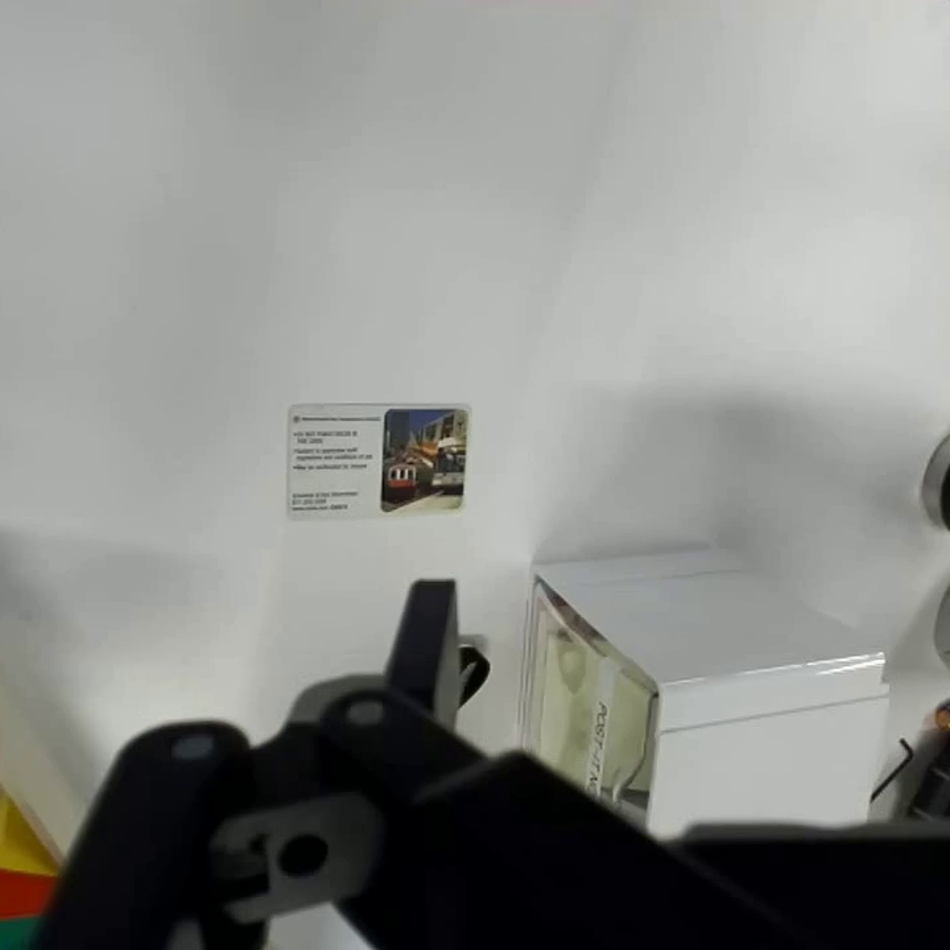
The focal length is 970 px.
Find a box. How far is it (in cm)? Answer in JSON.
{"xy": [1, 752], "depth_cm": 38.0}
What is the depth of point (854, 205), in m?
0.502
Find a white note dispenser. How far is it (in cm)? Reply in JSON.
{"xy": [728, 661], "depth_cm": 40.1}
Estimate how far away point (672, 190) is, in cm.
46.0
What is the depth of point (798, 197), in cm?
48.8
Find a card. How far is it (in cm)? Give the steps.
Position in the image: (380, 459)
Edge pixels: (286, 461), (466, 461)
Span in the image = 466 - 286 = 180 px
Physical span ~ 8.3 cm
Distance = focal length * physical span / span in the image = 970 * 8.3 / 180 = 44.7 cm
